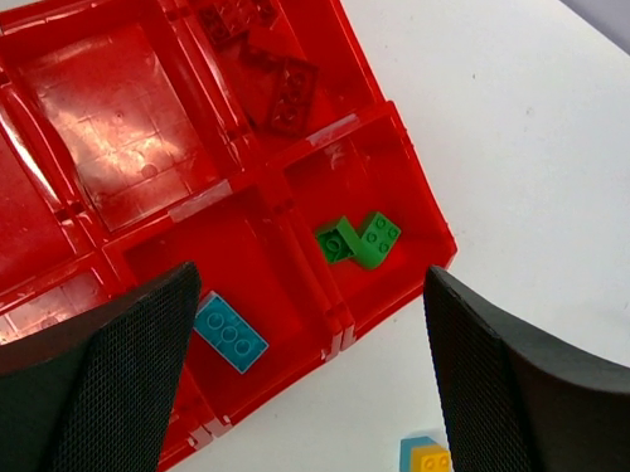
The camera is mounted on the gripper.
In image terms, is the needed movement of the blue-teal lego located at (222, 327) to the left or to the right to align it with the gripper?
A) left
B) right
-> B)
which way must the red tray located at (183, 108) travel sideways to end up centred in the photo?
A) right
B) left
-> A)
To bring the blue-teal lego located at (222, 327) over to the red tray located at (183, 108), does the robot need to move it down or up in the image?
A) up
B) down
-> A)
